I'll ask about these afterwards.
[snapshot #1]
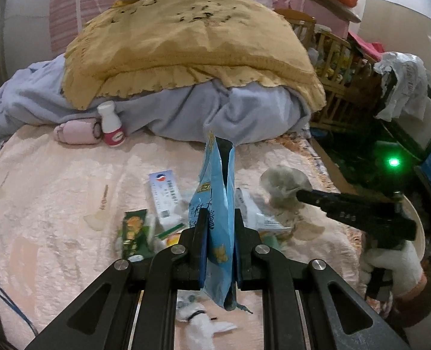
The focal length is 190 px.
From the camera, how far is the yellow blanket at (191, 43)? 11.7 inches
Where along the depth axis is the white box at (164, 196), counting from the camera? 12.1 inches
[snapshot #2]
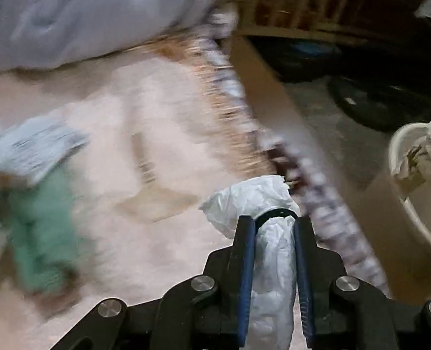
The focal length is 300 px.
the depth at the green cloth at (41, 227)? 8.1 inches
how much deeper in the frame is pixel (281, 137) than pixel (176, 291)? 9.1 inches
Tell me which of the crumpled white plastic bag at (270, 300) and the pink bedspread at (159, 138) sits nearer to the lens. the crumpled white plastic bag
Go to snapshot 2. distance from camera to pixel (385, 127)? 42.5 inches
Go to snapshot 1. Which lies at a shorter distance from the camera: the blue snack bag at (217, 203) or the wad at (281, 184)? the blue snack bag
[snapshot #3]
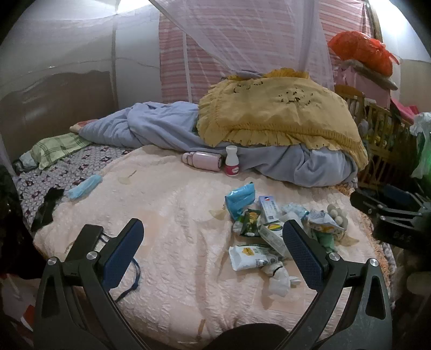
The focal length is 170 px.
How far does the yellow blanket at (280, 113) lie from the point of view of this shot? 19.6 inches
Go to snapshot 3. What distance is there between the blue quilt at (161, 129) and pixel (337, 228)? 30.2 inches
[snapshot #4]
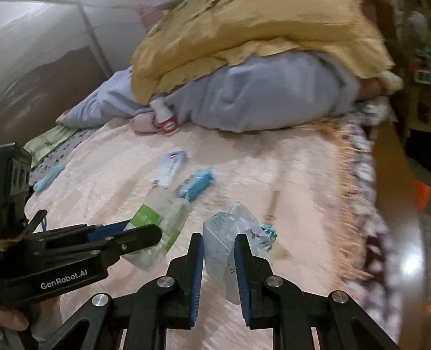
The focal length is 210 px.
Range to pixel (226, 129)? 15.9 inches
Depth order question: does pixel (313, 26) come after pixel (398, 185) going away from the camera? yes
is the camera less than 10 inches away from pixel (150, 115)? no
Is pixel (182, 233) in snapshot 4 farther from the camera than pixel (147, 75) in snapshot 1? no
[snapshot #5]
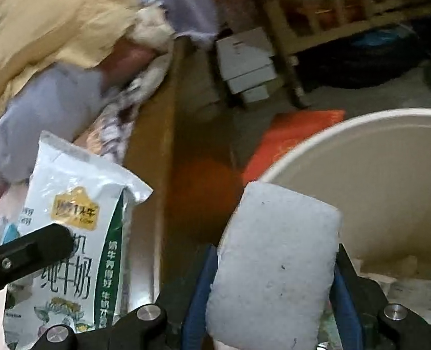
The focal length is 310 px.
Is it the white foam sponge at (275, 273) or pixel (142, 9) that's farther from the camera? pixel (142, 9)
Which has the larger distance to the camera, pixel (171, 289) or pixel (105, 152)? pixel (105, 152)
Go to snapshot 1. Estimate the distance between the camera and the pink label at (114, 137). 15.2 inches
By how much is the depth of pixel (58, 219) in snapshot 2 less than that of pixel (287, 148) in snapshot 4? 4.5 inches
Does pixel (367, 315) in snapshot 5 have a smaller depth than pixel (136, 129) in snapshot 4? yes
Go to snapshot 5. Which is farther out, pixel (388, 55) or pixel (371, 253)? pixel (388, 55)
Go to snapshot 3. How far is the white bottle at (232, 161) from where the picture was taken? 23.5 inches
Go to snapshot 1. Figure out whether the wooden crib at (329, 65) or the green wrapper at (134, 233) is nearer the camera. the green wrapper
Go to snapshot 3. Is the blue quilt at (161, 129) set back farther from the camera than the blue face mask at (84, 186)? yes
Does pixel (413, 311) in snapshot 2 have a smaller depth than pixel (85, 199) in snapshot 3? yes
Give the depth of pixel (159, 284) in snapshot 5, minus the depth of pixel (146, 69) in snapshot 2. -4.4 inches
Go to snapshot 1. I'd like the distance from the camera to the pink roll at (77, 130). 14.3 inches
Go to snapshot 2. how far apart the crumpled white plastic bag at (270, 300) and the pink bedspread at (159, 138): 9.2 inches
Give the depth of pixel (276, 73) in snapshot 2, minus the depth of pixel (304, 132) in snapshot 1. 26.7 inches
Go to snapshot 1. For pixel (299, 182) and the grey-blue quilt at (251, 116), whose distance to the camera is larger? the grey-blue quilt at (251, 116)
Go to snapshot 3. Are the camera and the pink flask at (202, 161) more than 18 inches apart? yes
